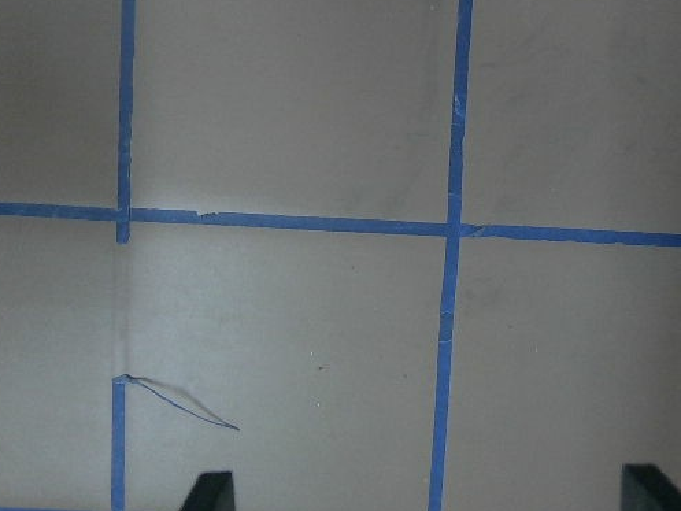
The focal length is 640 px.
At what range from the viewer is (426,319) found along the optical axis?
0.479 m

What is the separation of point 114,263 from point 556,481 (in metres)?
0.377

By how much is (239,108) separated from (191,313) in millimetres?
157

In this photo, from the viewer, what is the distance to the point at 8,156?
48.9cm

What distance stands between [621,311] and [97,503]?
0.431 metres

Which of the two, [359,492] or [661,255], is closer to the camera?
[661,255]

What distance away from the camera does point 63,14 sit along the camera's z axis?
0.474m

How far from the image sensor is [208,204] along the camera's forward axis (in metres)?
0.482

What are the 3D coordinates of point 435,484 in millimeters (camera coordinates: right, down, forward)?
(73, 177, 491)

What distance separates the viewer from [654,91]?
0.450 m

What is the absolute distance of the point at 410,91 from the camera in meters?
0.463

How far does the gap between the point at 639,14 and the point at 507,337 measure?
254 mm

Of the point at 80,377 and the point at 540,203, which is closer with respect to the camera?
the point at 540,203

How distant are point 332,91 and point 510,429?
0.289m

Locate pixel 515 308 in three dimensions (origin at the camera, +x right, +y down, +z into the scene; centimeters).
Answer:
(13.2, 4.0, 47.4)

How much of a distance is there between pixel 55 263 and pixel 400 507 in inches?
12.74

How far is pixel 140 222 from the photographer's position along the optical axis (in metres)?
0.487

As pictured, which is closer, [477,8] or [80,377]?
[477,8]

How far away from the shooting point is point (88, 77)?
1.568 ft

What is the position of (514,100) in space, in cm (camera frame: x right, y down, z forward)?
(12.7, -11.3, 45.8)

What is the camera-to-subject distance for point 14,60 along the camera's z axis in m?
0.481
